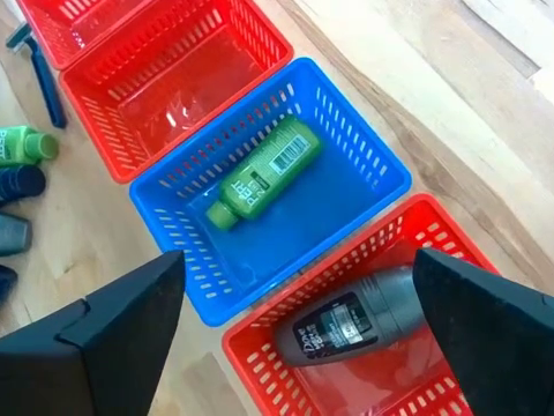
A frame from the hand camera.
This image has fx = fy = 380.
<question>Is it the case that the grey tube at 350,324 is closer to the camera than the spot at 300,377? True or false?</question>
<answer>True</answer>
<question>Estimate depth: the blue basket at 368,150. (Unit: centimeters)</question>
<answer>The depth is 24 cm.</answer>
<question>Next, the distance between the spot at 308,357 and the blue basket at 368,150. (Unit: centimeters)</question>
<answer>They're about 14 cm apart.</answer>
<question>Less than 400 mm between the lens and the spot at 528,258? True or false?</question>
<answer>True</answer>
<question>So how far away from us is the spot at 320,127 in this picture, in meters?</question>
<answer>0.29 m or so.</answer>
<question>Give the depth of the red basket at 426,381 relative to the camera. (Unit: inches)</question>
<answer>Roughly 10 in from the viewpoint.</answer>
